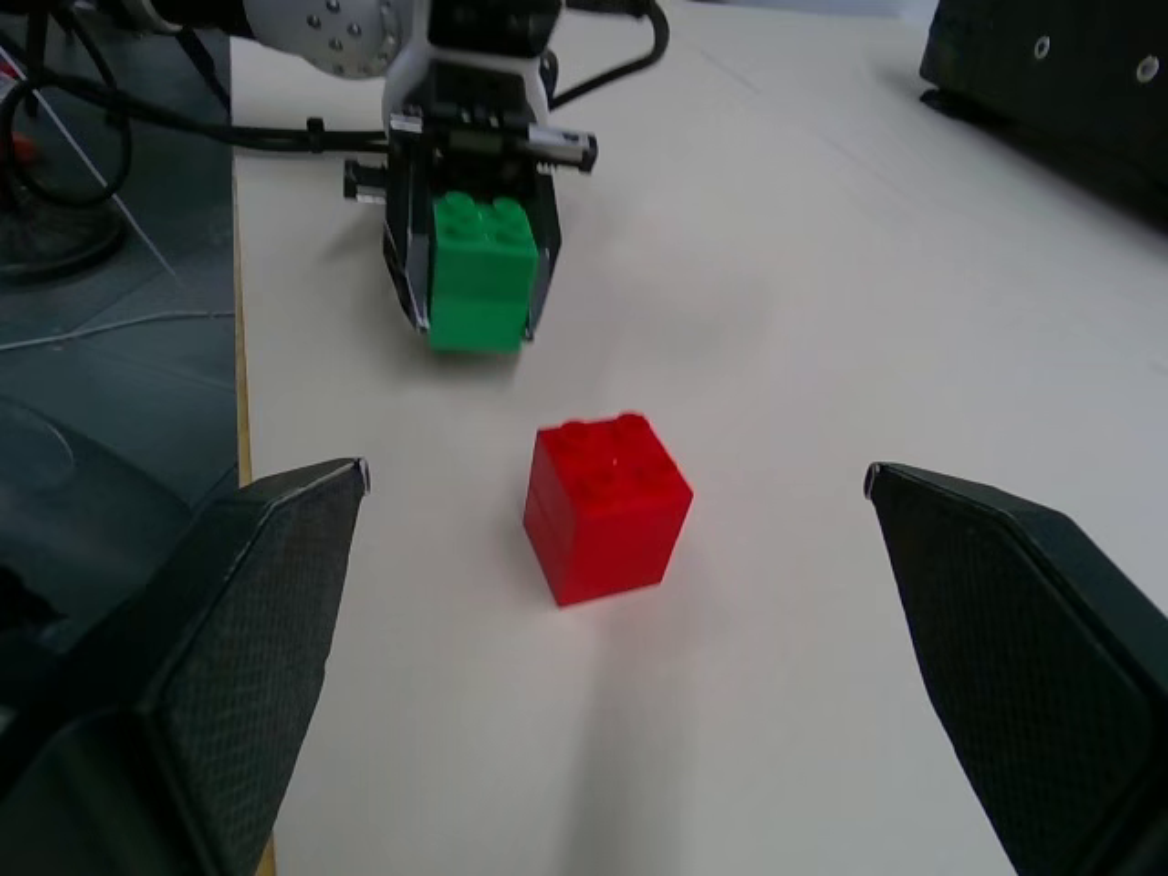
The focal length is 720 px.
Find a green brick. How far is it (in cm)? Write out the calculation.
Position in the image: (484, 247)
Edges: (480, 349), (487, 205)
Size in the image = √((487 − 480)² + (349 − 205)²) = 144 px
True size ≈ 4.6 cm
Depth = focal length × true size / size in the image = 720 × 4.6 / 144 = 23.0 cm
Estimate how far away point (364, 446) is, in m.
0.224
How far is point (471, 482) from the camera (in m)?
0.219
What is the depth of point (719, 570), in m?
0.207
